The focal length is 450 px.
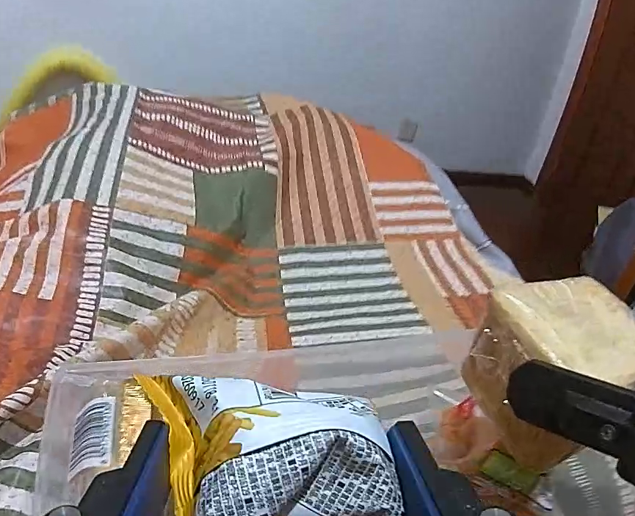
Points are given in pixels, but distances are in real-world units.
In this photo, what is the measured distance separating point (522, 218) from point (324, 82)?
113.7 cm

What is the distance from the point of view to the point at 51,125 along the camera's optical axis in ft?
1.696

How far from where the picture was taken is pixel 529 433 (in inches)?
5.29

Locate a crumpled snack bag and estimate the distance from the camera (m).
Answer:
(290,466), 0.091 m

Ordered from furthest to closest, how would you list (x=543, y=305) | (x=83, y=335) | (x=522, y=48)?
(x=522, y=48) → (x=83, y=335) → (x=543, y=305)

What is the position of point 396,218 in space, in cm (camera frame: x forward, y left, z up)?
(55.7, -9.8, 5.0)

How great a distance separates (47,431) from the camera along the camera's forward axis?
14.7 cm

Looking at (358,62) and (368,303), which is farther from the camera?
(358,62)

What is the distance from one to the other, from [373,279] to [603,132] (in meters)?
1.898

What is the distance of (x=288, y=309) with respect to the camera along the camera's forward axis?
43.0 cm

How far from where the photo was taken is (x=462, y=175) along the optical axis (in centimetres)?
209.6

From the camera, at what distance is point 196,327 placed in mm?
354

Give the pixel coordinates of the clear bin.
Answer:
(84,400)

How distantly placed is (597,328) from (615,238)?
1710 mm

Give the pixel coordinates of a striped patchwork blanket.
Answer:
[165,224]

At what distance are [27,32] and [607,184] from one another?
2.302 metres

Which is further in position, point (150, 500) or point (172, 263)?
point (172, 263)

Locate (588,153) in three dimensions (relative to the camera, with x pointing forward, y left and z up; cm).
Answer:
(184.0, -129.0, 53.6)

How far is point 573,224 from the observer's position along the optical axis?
1.972 meters

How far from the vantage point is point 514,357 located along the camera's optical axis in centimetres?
13.9
